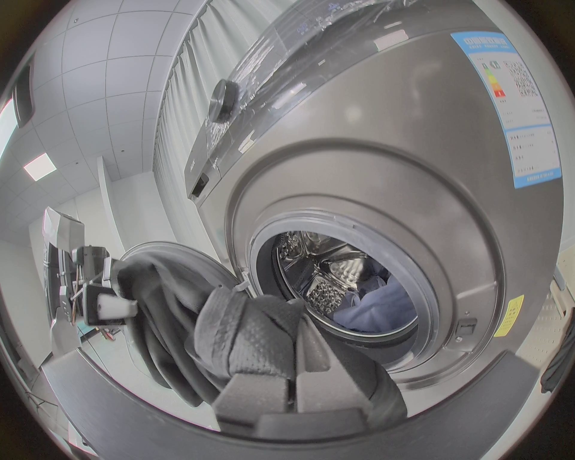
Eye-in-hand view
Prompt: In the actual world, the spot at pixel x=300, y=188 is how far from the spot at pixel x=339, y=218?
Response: 5.3 centimetres

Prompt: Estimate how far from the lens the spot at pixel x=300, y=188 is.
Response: 16.3 centimetres

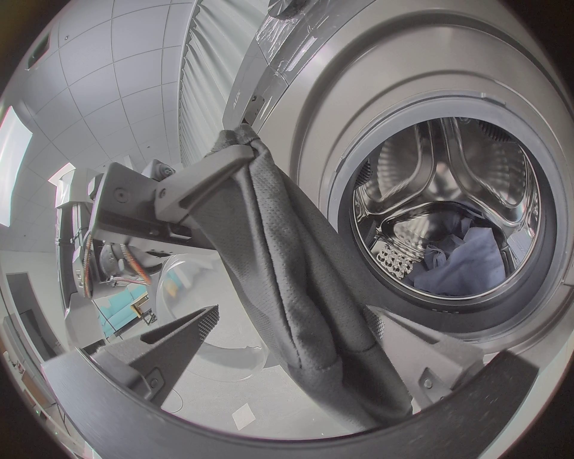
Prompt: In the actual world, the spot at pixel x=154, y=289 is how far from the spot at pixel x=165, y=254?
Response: 29.8 centimetres

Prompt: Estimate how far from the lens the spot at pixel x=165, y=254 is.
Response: 10.5 centimetres

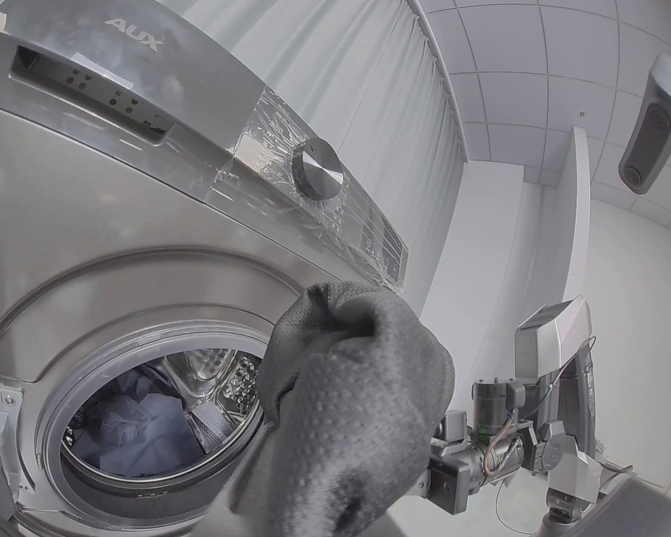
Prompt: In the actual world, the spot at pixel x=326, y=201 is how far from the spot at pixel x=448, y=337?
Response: 249.8 centimetres

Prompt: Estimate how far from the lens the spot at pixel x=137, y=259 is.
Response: 13.6 centimetres

